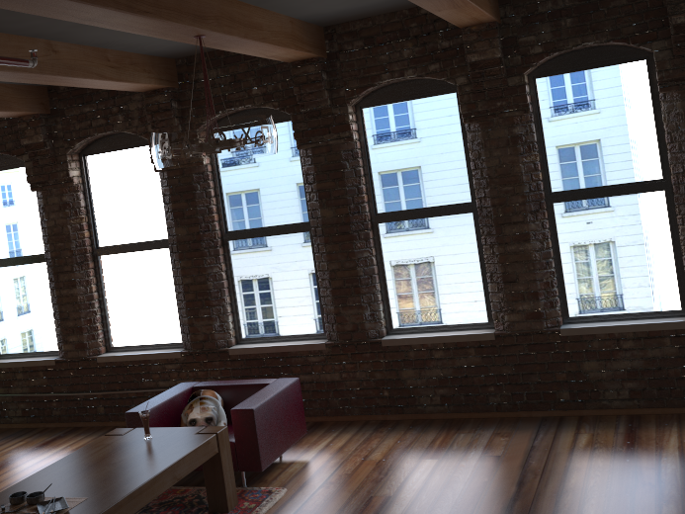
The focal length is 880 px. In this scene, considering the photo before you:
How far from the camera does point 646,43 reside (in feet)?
21.5

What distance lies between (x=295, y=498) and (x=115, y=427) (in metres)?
3.11

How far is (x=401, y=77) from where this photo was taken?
7173 mm

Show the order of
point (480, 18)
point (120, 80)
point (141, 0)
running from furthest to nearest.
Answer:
point (120, 80)
point (480, 18)
point (141, 0)

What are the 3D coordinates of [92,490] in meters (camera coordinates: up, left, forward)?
(-1.31, 1.41, 4.97)

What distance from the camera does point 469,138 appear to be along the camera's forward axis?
717cm

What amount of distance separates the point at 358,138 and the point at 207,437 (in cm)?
299

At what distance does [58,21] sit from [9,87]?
254 centimetres

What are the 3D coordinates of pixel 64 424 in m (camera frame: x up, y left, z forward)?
(-1.68, 2.79, 8.80)

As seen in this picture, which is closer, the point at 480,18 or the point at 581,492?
the point at 581,492

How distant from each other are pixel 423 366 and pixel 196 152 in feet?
10.5

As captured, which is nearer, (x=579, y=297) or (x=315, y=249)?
(x=579, y=297)

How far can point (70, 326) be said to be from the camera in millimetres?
8653

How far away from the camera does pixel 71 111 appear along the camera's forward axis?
8275 millimetres

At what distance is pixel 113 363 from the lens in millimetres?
8525

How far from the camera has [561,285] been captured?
283 inches

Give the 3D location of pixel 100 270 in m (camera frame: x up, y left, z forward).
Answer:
(-0.14, 2.42, 8.64)

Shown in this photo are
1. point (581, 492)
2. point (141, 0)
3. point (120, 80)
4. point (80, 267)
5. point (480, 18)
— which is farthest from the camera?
point (80, 267)

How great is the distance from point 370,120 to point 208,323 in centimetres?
240

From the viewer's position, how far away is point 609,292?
23.2 ft

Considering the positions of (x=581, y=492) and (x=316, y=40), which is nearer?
(x=581, y=492)

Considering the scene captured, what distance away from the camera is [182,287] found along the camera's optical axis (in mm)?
8164

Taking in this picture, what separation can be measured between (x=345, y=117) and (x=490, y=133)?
1219mm
